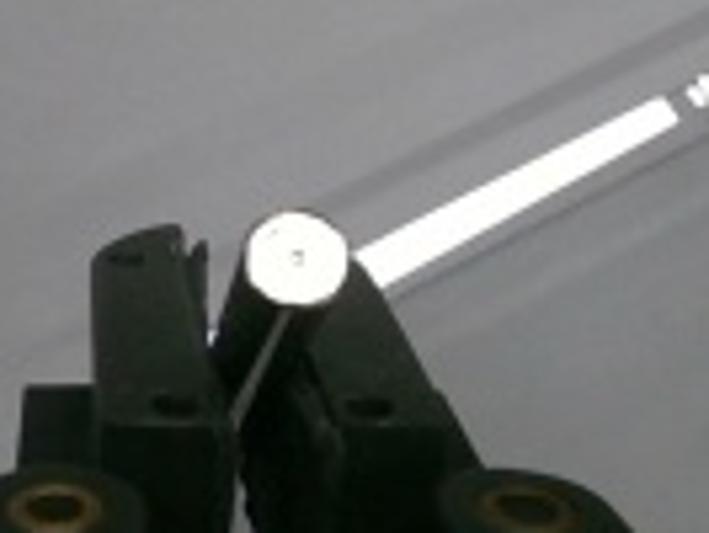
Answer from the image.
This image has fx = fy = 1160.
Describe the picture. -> Black gripper jaws hold a small cylinder with a bright round end above a plain grey surface with a bright white streak across it.
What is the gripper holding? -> A shiny, round-ended cylindrical piece
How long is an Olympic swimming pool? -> An Olympic swimming pool is 50 metres long.
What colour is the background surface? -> The background surface is grey.
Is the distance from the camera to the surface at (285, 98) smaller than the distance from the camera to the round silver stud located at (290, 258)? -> no
